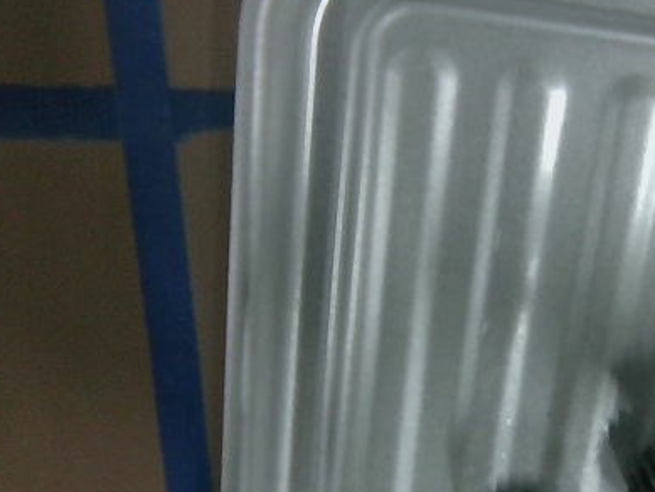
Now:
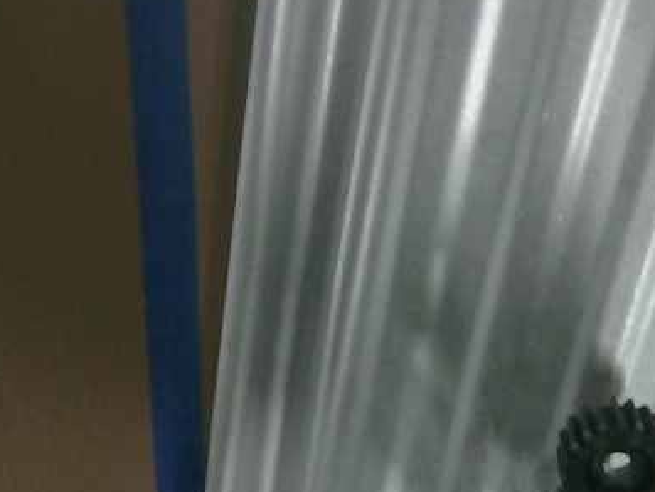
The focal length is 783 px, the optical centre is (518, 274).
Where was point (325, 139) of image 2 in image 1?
[304, 278]
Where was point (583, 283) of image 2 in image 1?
[547, 389]
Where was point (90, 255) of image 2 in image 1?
[108, 390]
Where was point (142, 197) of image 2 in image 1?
[150, 338]
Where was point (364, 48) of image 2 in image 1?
[332, 199]
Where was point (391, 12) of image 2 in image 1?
[353, 168]
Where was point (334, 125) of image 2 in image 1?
[311, 266]
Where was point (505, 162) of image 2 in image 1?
[466, 287]
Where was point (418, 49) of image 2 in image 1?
[379, 197]
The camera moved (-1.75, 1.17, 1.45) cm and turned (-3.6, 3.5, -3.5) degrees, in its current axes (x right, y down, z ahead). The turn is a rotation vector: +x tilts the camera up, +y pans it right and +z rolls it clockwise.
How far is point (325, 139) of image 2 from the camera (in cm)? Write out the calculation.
Same point in image 1: (304, 278)
Lens distortion: small
Corrected for the turn = (304, 278) rotated by (3.6, -3.5, 3.5) degrees = (253, 214)
Shift in y = 214 − 139 = 75 px
Pixels from centre = 214 − 274 = -60 px
Depth = (focal length × move down − pixels from centre × move ahead) ÷ shift = (783 × 1.17 − (-60) × 1.45) ÷ 75 = (916.11 − (-87)) ÷ 75 = 1003.11 ÷ 75 = 13.4 cm
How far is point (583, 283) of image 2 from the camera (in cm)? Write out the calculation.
Same point in image 1: (547, 389)
Lens distortion: small
Corrected for the turn = (547, 389) rotated by (3.6, -3.5, 3.5) degrees = (494, 339)
Shift in x = 494 − 583 = -89 px
Pixels from centre = 494 − 518 = -24 px
Depth = (focal length × move right − pixels from centre × move ahead) ÷ shift = (783 × (-1.75) − (-24) × 1.45) ÷ (-89) = (-1370.25 − (-34.8)) ÷ (-89) = -1335.45 ÷ (-89) = 15.0 cm
